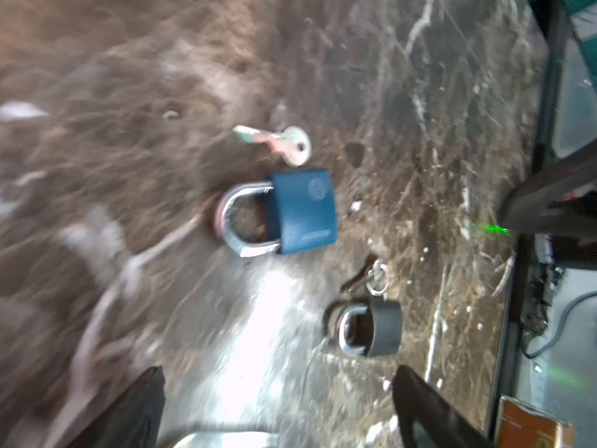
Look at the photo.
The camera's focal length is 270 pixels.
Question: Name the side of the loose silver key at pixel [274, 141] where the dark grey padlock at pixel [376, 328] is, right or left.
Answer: Right

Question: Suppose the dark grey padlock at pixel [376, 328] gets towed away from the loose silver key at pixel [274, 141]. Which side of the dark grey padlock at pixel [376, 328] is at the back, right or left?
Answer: Left

